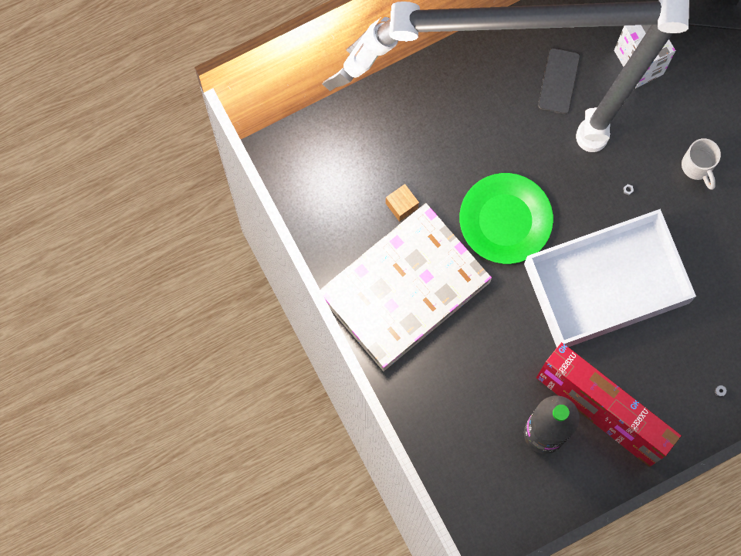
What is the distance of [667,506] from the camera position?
434.6cm

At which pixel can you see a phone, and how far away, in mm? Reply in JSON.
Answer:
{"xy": [559, 81], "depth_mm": 3742}

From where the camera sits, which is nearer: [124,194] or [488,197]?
[488,197]

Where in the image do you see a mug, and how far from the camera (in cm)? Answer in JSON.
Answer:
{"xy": [702, 161], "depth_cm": 370.8}

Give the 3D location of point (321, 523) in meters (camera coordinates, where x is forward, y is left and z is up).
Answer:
(4.335, 0.124, -0.620)

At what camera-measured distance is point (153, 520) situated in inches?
170.68

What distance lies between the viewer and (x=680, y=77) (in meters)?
3.753

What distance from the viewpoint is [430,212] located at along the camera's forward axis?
11.915ft

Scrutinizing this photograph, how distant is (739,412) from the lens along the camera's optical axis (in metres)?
3.594

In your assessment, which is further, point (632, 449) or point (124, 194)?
point (124, 194)

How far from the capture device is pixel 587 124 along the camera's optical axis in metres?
3.620

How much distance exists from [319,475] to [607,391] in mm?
1168

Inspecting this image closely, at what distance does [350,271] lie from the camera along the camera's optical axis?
360.4 cm

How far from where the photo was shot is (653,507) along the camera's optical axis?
171.08 inches

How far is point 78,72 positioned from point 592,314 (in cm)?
169.8

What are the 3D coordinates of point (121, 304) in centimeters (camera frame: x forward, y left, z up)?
(445.5, 64.8, -6.9)

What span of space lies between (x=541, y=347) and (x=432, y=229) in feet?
1.111

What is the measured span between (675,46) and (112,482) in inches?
70.06

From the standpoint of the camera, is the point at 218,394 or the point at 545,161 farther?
the point at 218,394
